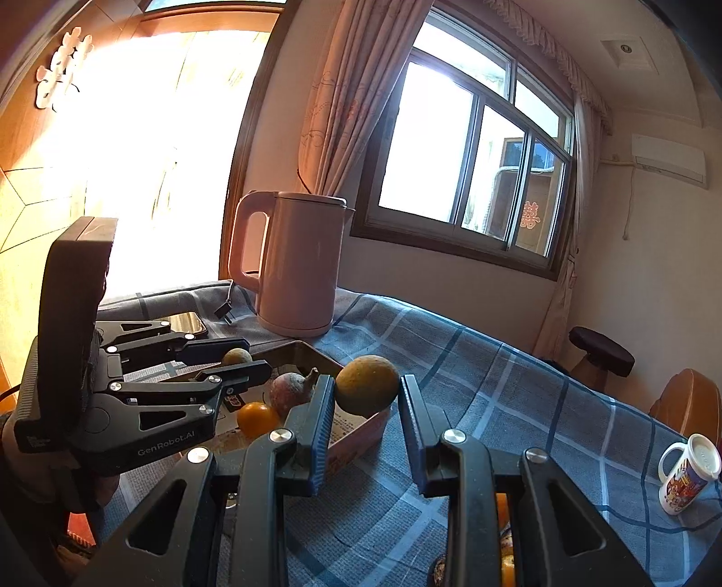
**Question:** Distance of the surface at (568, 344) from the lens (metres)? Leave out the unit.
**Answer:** 1.925

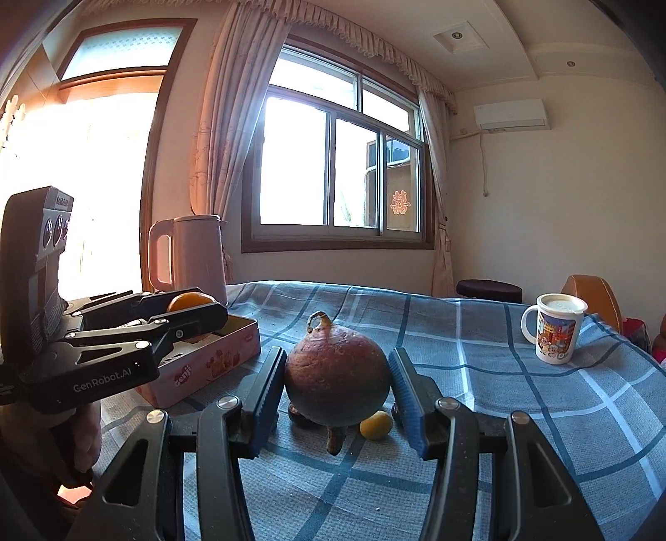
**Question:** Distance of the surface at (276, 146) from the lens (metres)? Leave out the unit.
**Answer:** 1.374

